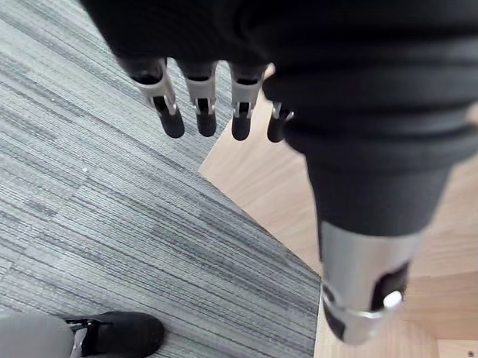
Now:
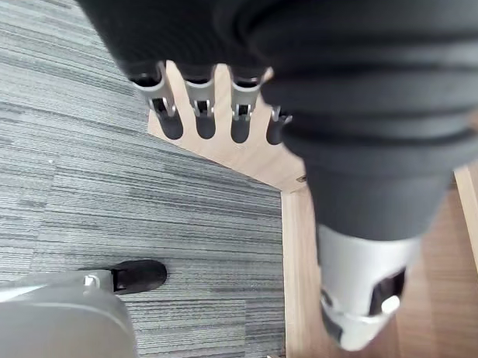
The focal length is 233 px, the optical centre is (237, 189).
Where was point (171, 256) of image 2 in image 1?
[171, 328]
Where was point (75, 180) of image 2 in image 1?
[101, 197]
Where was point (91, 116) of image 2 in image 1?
[147, 141]
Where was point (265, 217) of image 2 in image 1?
[298, 310]
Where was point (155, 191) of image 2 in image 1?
[181, 236]
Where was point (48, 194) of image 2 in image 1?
[64, 203]
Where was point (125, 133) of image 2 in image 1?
[173, 167]
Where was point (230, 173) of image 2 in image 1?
[268, 241]
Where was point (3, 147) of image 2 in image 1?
[43, 140]
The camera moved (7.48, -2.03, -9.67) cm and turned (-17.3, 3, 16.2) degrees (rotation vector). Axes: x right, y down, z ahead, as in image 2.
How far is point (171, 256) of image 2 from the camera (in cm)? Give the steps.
In image 1: (171, 328)
Lens distortion: small
Corrected for the turn = (171, 328) rotated by (17.3, -3, -16.2) degrees = (195, 259)
Parallax in x = 195 - 171 = 24 px
Pixels from centre = 195 - 237 = -42 px
Depth = (focal length · move right - pixels from centre · move ahead) / parallax = (233 · 7.48 - (-42) · (-9.67)) / 24 = (1742.84 - 406.14) / 24 = 1336.7 / 24 = 55.7 cm
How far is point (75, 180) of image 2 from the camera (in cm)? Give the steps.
In image 1: (101, 197)
Lens distortion: small
Corrected for the turn = (101, 197) rotated by (17.3, -3, -16.2) degrees = (81, 167)
Parallax in y = 167 - 180 = -13 px
Pixels from centre = 167 - 189 = -22 px
Depth = (focal length · move down - pixels from centre · move ahead) / parallax = (233 · (-2.03) - (-22) · (-9.67)) / (-13) = (-472.99 - 212.74) / (-13) = -685.73 / (-13) = 52.7 cm
